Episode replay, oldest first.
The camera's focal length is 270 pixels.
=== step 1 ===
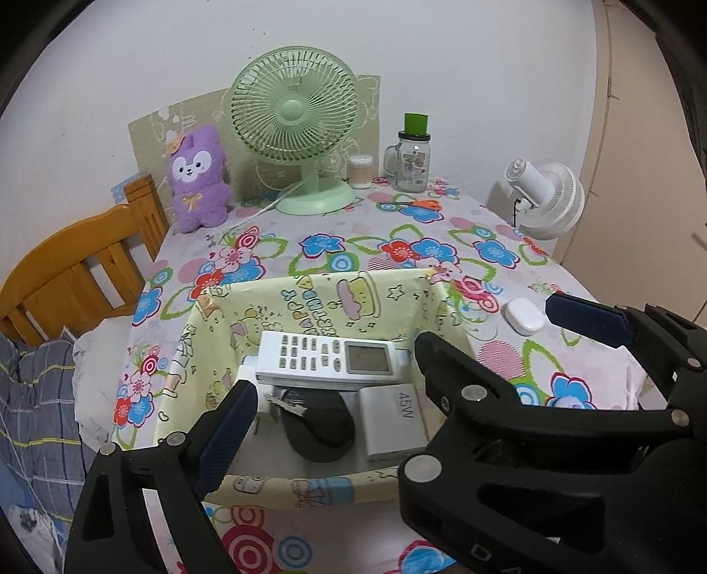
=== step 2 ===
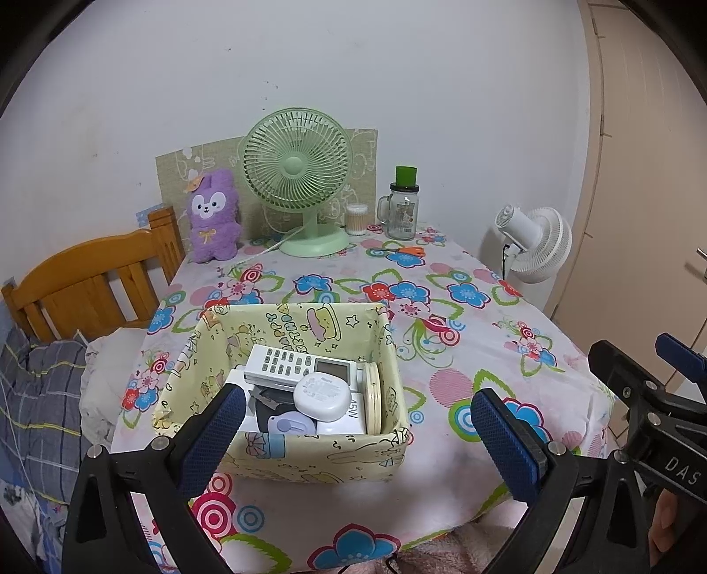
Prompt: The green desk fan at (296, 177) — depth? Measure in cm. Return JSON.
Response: {"estimate_cm": 44.6}

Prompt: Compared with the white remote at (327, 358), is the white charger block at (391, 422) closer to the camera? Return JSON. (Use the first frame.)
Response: {"estimate": true}

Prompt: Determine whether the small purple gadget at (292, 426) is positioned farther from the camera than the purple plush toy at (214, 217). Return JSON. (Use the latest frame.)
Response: {"estimate": false}

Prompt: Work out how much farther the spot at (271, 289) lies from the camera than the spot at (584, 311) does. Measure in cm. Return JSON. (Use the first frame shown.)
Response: {"estimate_cm": 9.9}

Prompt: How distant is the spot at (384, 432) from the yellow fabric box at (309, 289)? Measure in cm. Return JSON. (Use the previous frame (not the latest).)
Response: {"estimate_cm": 12.1}

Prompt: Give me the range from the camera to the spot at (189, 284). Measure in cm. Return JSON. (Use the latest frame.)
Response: {"estimate_cm": 50.1}

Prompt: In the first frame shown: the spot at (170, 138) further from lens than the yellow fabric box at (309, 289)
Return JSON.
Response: {"estimate": true}

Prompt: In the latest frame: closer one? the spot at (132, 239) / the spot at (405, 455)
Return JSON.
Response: {"estimate": "spot at (405, 455)"}

